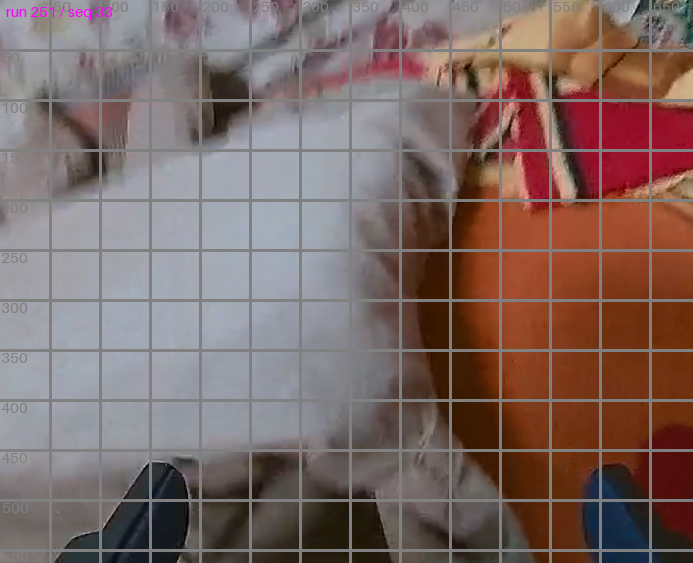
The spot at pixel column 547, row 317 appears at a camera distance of 19.5 cm.
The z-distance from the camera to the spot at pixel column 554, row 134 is 24.7 cm.
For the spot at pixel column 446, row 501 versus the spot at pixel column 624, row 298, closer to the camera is the spot at pixel column 446, row 501.
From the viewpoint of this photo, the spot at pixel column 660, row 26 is 27.4 cm away.
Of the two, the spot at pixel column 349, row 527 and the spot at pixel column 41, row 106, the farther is the spot at pixel column 41, row 106.
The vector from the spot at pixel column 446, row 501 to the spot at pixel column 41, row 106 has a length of 37.0 cm.
